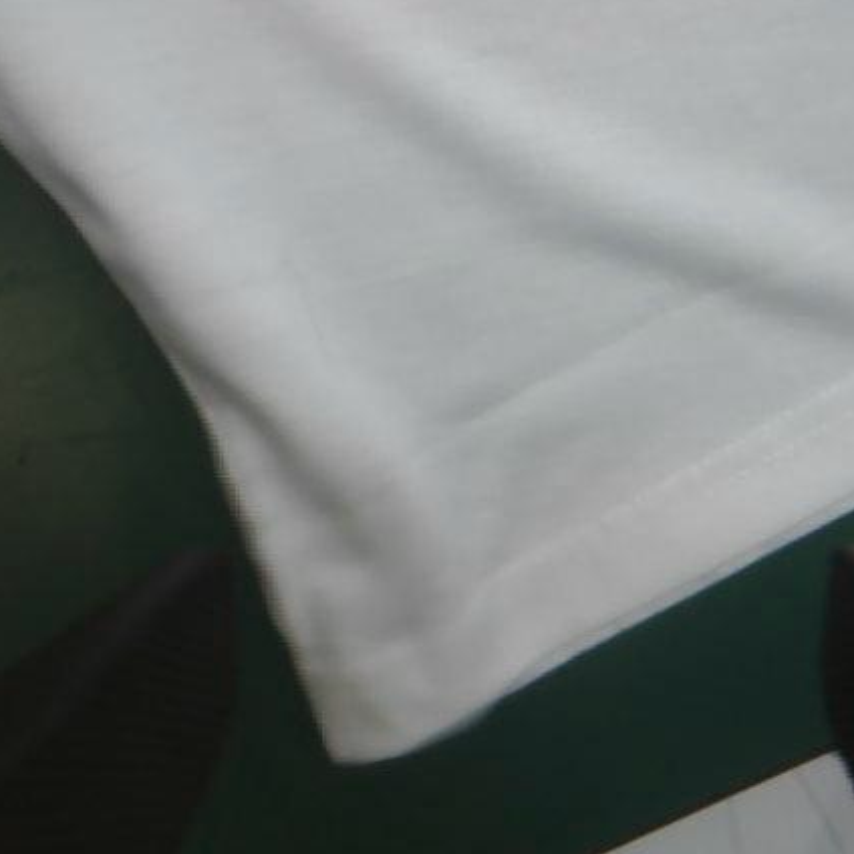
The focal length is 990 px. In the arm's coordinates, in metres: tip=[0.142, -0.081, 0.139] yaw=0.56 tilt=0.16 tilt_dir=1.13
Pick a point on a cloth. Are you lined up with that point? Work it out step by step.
Cloth: at (532, 355)
Spot straight below the gripper: (483, 427)
Offset right in the image ≈ 0.010 m
Offset up in the image ≈ 0.014 m
Image right, in the arm's axes = (cos(yaw), sin(yaw)) = (cos(0.56), sin(0.56)) = (0.847, 0.531)
Image up, in the arm's axes = (-sin(yaw), cos(yaw)) = (-0.531, 0.847)
Move = offset right × image right + offset up × image up = 0.010 × (0.847, 0.531) + 0.014 × (-0.531, 0.847) = (0.001, 0.017) m
New position = tip + move = (0.142, -0.081) + (0.001, 0.017) = (0.143, -0.064) m
Distance to move = √(0.001² + 0.017²) = 0.017 m
Lined up (within 0.02 m)? 0.017 < 0.02, so yes
